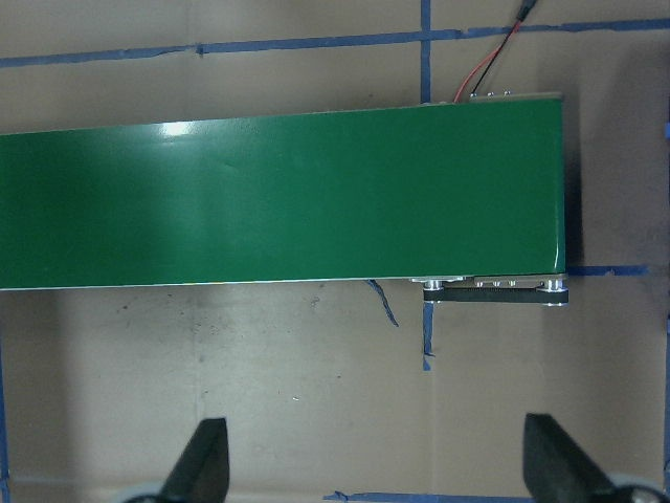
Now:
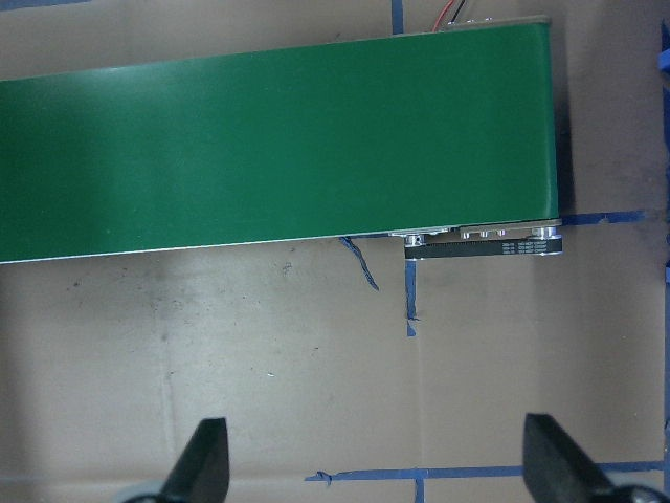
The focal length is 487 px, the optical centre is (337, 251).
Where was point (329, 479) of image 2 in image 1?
[345, 499]
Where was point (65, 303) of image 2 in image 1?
[114, 324]
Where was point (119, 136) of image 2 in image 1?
[176, 183]
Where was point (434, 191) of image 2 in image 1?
[453, 243]
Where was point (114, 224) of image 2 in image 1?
[166, 259]
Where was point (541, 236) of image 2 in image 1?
[549, 288]
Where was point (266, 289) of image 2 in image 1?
[295, 321]
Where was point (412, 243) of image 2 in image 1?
[431, 287]
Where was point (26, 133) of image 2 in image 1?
[94, 176]
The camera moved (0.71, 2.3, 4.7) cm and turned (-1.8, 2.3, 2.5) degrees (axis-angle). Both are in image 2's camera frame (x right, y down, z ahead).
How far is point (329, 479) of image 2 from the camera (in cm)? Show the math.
Same point in image 1: (345, 499)
Lens distortion: small
Corrected for the turn = (345, 499) rotated by (1.8, -2.3, -2.5) degrees = (336, 480)
Shift in x = 336 - 329 = 7 px, too small to triangulate
Depth ≈ 48.4 cm
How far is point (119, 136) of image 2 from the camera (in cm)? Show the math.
Same point in image 1: (176, 183)
Lens distortion: small
Corrected for the turn = (176, 183) rotated by (1.8, -2.3, -2.5) degrees = (150, 174)
Shift in y = 174 - 136 = 38 px
Pixels from centre = 174 - 251 = -77 px
Depth = (focal length * move down - pixels from centre * move ahead) / shift = (487 * 2.3 - (-77) * 4.7) / 38 = (1120.1 - (-361.9)) / 38 = 1482 / 38 = 39.0 cm
